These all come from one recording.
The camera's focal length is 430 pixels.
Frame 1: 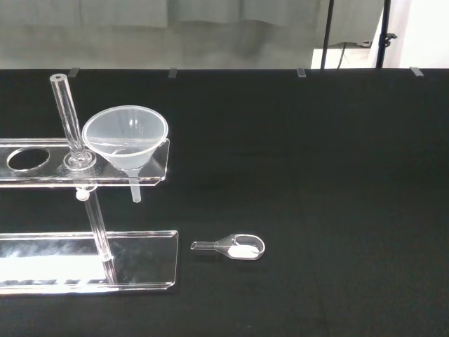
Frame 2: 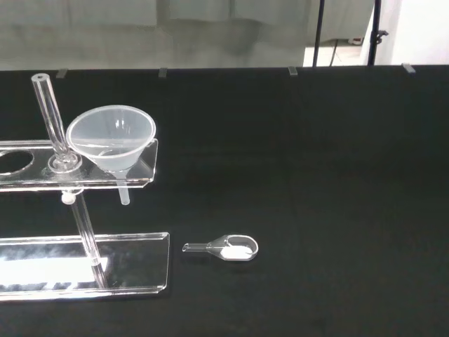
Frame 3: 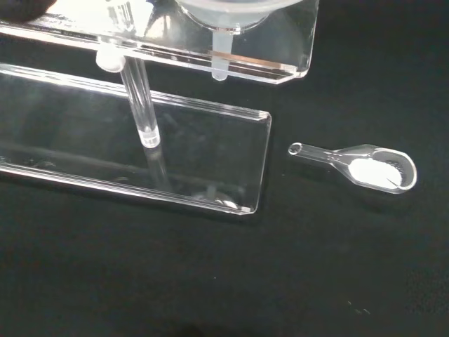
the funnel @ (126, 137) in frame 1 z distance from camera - 49.9 cm
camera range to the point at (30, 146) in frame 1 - 50.0 cm
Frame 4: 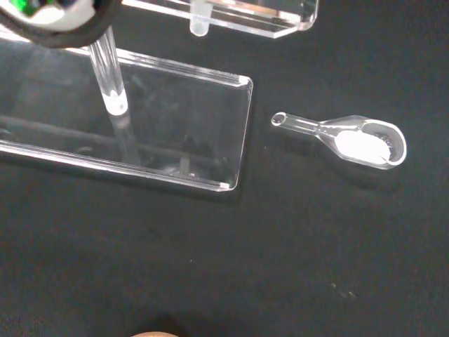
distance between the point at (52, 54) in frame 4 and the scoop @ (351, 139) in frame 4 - 23.9 cm
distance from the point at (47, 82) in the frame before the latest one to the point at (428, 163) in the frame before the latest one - 34.3 cm
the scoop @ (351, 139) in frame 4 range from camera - 33.5 cm
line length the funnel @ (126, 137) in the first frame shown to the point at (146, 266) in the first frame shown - 19.9 cm
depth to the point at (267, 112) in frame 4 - 34.3 cm
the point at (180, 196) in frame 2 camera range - 69.5 cm
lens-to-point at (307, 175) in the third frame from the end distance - 74.1 cm
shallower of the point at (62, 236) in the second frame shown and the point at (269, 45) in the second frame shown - The point at (62, 236) in the second frame shown
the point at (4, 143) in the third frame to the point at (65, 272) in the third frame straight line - 12.3 cm
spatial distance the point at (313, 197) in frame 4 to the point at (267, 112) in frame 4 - 7.6 cm
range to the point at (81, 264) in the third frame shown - 32.7 cm
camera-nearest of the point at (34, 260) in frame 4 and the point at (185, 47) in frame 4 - The point at (34, 260) in frame 4
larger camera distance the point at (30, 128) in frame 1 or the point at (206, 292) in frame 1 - The point at (30, 128) in frame 1
